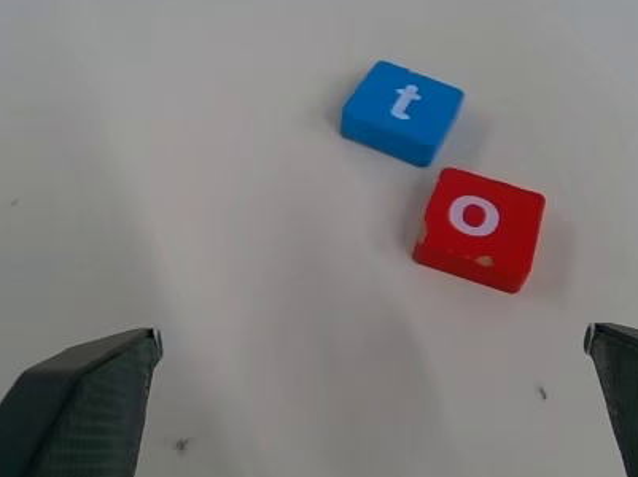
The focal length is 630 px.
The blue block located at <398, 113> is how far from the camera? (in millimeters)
200
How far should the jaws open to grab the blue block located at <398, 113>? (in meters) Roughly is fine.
0.03
